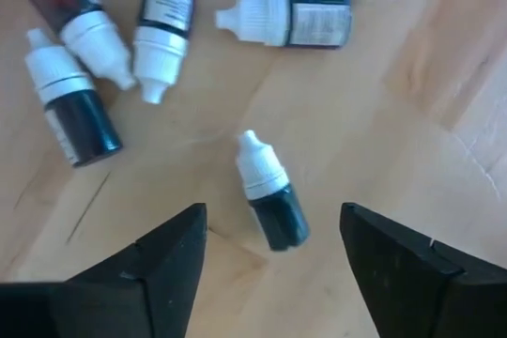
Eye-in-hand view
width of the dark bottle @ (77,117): 17 mm
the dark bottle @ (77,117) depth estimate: 104 mm
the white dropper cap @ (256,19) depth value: 109 mm
